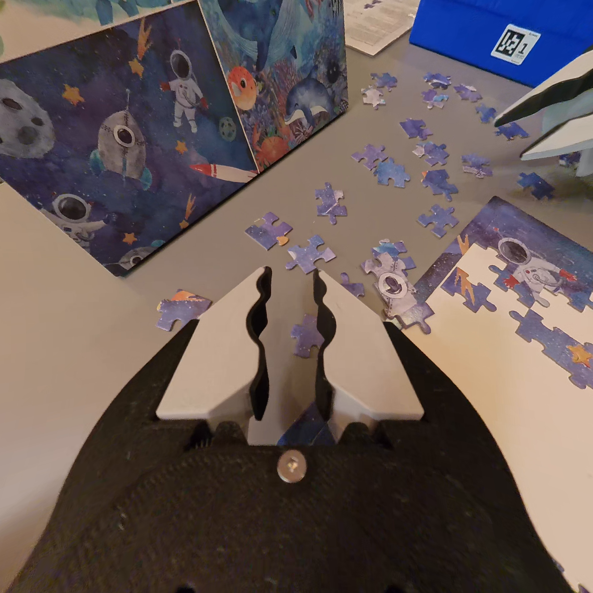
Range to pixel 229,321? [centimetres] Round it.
9 cm

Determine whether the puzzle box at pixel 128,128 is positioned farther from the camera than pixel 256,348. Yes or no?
yes

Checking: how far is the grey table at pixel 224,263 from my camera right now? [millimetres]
197 mm

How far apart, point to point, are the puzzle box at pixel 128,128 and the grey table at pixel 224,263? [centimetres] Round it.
10 cm

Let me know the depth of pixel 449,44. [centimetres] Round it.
35 cm

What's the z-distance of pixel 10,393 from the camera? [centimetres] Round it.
15 cm

